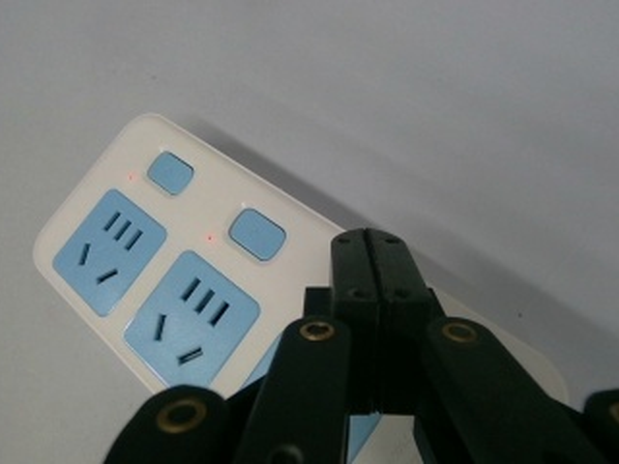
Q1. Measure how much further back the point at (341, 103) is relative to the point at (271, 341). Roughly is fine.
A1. About 5 cm.

